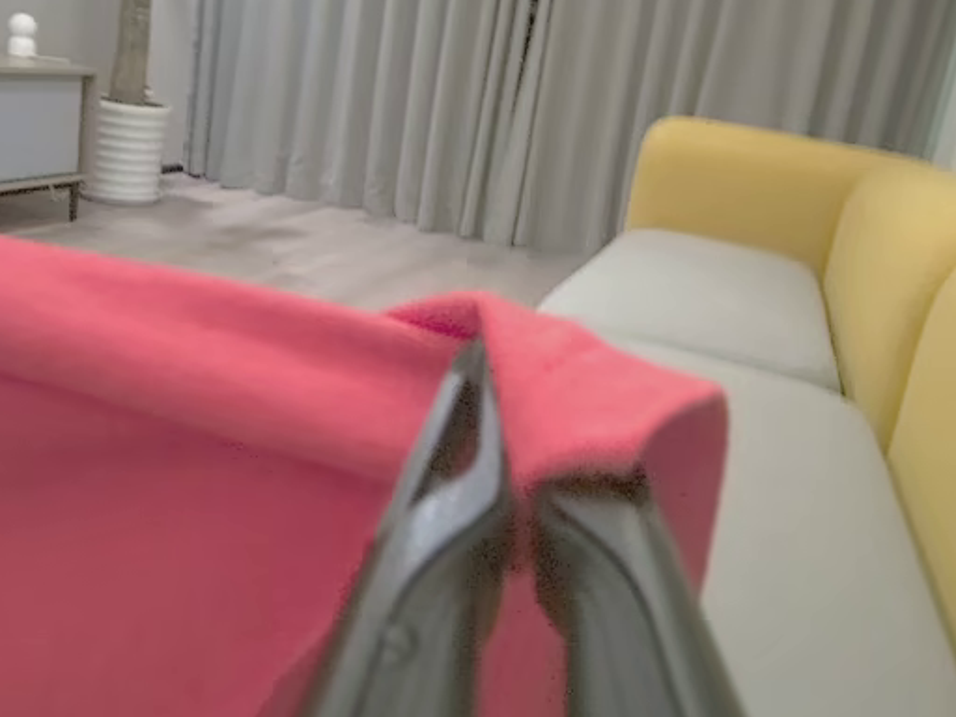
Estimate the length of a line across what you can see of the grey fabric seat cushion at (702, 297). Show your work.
Actual span ≈ 52.4 cm
Edges: (581, 267), (827, 328)
Span in the image = √((827 - 581)² + (328 - 267)²) = 253 px
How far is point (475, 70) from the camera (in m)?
3.632
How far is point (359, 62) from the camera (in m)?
3.737
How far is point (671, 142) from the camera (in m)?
2.713
